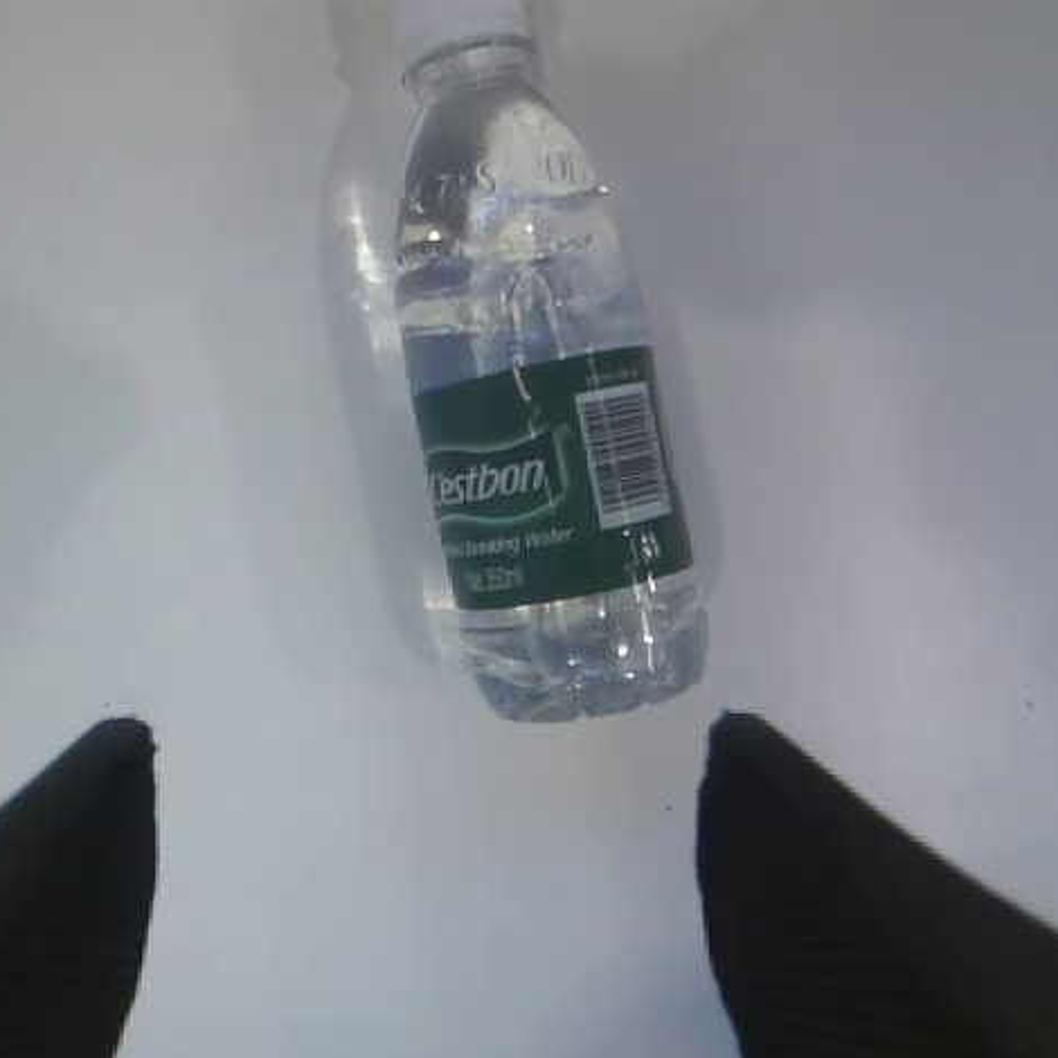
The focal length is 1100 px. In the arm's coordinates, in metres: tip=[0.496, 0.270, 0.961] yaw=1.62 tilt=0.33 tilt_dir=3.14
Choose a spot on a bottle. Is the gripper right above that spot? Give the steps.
Bottle: pixel (518, 293)
Spot straight below the gripper: (405, 589)
Error right in the picture ~ 0.027 m
Error up in the picture ~ 0.076 m
Picture right, in the arm's axes = (cos(yaw), sin(yaw)) = (cos(1.62), sin(1.62)) = (-0.049, 0.999)
Picture up, in the arm's axes = (-sin(yaw), cos(yaw)) = (-0.999, -0.049)
Move = error right * picture right + error up * picture up = 0.027 * (-0.049, 0.999) + 0.076 * (-0.999, -0.049) = (-0.077, 0.023) m
New position = tip + move = (0.496, 0.270) + (-0.077, 0.023) = (0.419, 0.293) m
Distance to move = sqrt((-0.077)**2 + 0.023**2) = 0.080 m
Lined up (within 0.02 m)? 0.080 >= 0.02, so no
